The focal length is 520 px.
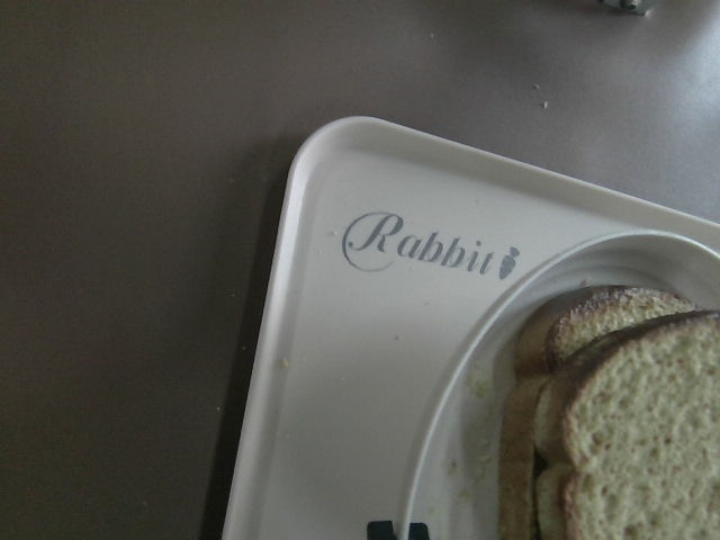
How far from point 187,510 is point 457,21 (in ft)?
0.86

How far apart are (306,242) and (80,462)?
12.4cm

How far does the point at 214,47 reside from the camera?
22.8cm

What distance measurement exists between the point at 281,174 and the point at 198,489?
0.14 meters

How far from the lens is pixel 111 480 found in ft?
0.66

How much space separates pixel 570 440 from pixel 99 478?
170mm

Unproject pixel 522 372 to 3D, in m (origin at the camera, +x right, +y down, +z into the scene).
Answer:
(0.053, 0.033, 0.172)

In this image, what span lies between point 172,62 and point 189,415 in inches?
5.80

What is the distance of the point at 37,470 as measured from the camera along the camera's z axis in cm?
19.4

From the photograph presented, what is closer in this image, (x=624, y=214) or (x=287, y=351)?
(x=287, y=351)

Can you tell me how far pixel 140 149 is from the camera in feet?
0.70

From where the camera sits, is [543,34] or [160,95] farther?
[543,34]

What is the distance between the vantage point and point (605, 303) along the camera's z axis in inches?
6.73

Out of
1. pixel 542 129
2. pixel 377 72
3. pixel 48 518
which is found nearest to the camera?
pixel 48 518

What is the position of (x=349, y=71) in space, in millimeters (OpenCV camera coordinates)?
(-5, -95, 248)

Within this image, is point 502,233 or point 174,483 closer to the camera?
point 174,483

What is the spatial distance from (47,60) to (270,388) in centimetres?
15.9

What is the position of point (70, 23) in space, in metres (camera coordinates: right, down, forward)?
(-0.117, -0.101, 0.210)

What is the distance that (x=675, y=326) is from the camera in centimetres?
15.6

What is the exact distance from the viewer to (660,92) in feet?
1.03

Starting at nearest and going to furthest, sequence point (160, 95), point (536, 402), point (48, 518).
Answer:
point (536, 402) → point (48, 518) → point (160, 95)

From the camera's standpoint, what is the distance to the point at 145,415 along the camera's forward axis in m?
0.21

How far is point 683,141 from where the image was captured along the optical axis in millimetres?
314
